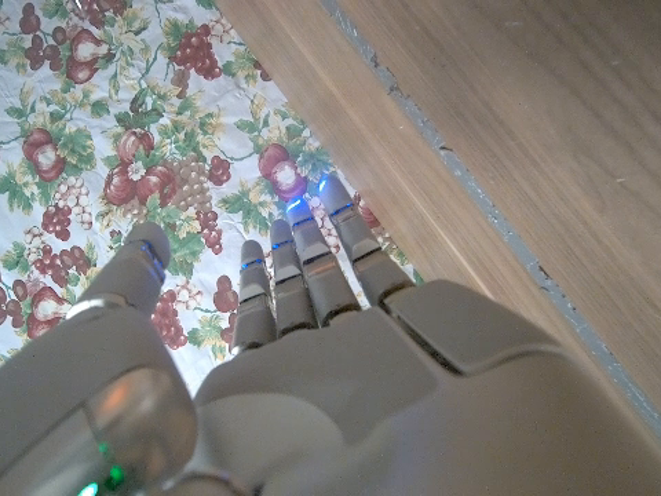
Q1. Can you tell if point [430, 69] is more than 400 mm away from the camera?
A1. No

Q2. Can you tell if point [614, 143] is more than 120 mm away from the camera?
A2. Yes

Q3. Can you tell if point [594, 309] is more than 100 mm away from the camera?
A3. Yes

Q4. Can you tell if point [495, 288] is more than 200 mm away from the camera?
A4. Yes

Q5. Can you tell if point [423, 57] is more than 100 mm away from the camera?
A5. Yes

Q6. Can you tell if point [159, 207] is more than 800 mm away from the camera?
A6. No

